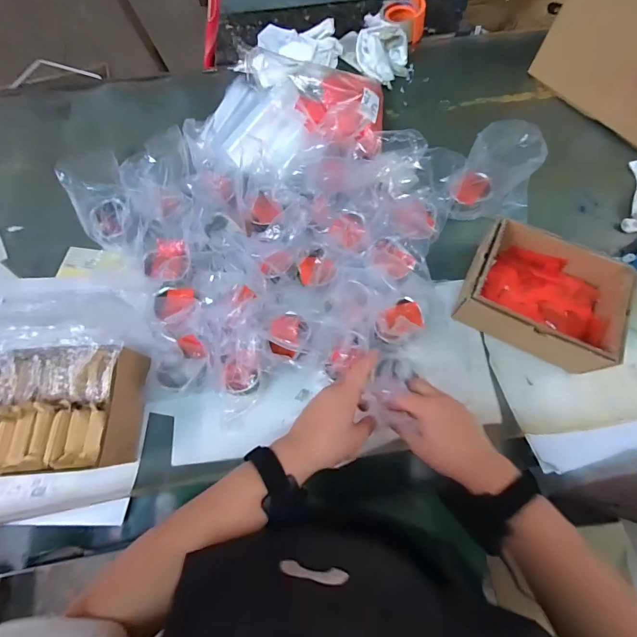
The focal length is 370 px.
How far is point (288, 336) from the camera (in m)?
0.510
